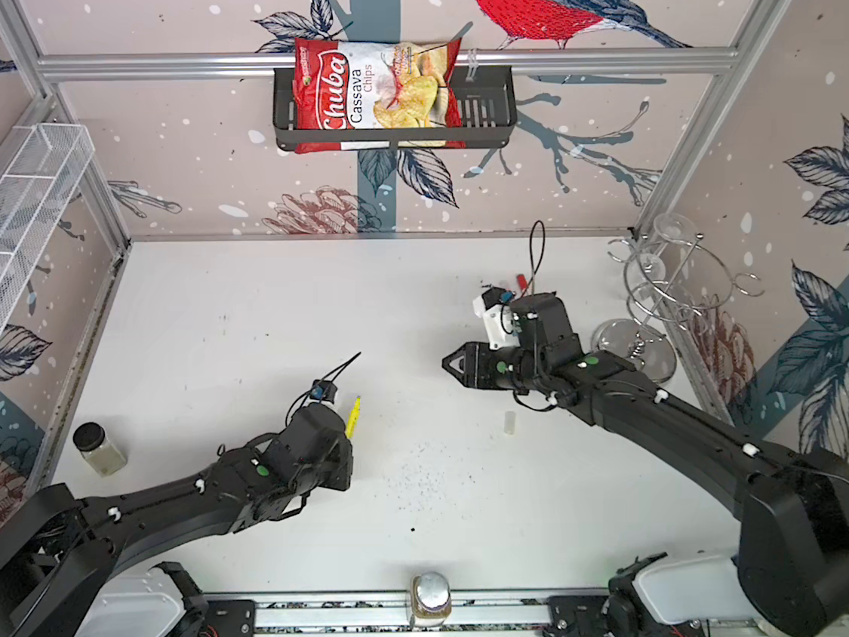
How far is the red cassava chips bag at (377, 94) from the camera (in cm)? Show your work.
Edge pixels: (375, 41), (379, 148)
Actual span ~ 16.5 cm
Apparent span = sqrt((379 - 375)**2 + (148 - 41)**2) = 107 px
Focal length ~ 550 px
Depth = focal length * actual span / apparent span = 550 * 16.5 / 107 = 84.8 cm
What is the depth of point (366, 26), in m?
0.934
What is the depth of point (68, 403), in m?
1.031
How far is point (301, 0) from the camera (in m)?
0.898
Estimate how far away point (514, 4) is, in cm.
90.4
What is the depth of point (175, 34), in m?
0.921
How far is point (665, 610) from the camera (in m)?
0.623
